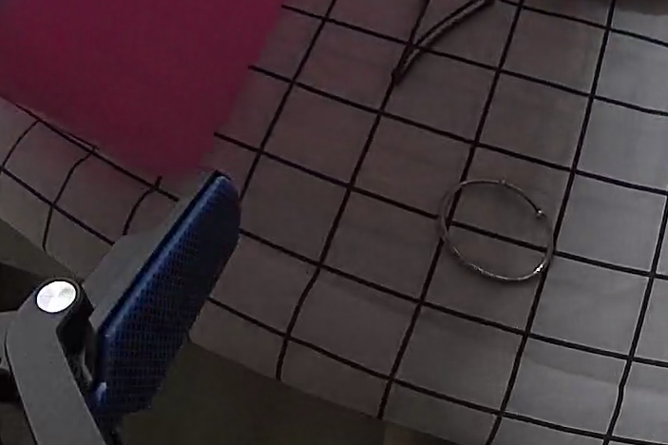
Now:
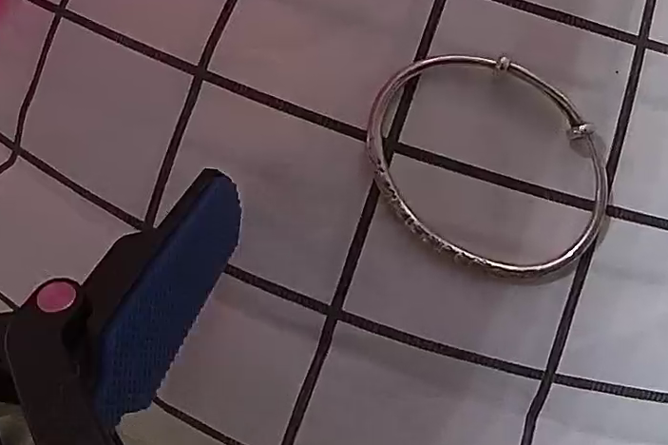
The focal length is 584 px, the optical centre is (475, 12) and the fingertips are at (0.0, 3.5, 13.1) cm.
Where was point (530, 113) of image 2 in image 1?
[515, 206]
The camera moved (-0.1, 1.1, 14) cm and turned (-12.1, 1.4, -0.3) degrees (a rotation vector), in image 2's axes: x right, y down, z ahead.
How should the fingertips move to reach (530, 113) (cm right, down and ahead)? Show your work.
Match in image 1: (515, 206)
Lens distortion: too large to triangulate
Estimated depth ≈ 12.5 cm
Right of the camera = (x - centre x) * depth / focal length = (530 - 475) * 12.5 / 584 = 1.2 cm
Down from the camera = (y - centre y) * depth / focal length = (113 - 12) * 12.5 / 584 = 2.2 cm
From the fingertips = (right, down, depth) - fingertips = (1.2, 2.2, 12.5) - (0.0, 3.5, 13.1) = (1.2, -1.3, -0.6) cm
Is that point where the fingertips would close? maybe
